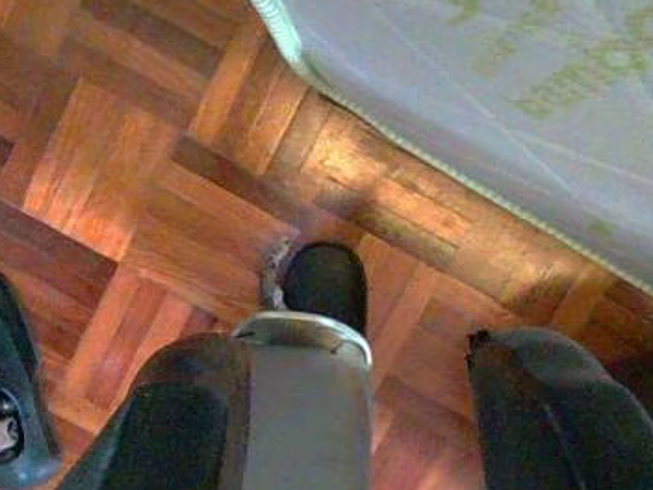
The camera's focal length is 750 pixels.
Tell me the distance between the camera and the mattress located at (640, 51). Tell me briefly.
That's 190 millimeters.
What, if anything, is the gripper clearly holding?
Nothing clearly visible
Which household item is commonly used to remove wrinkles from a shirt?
An iron
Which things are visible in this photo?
Parquet floor, pale mattress, dark gripper parts
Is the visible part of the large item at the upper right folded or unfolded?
Unfolded
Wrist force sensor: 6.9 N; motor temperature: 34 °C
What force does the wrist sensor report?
The wrist sensor reports a force of 6.9 N.
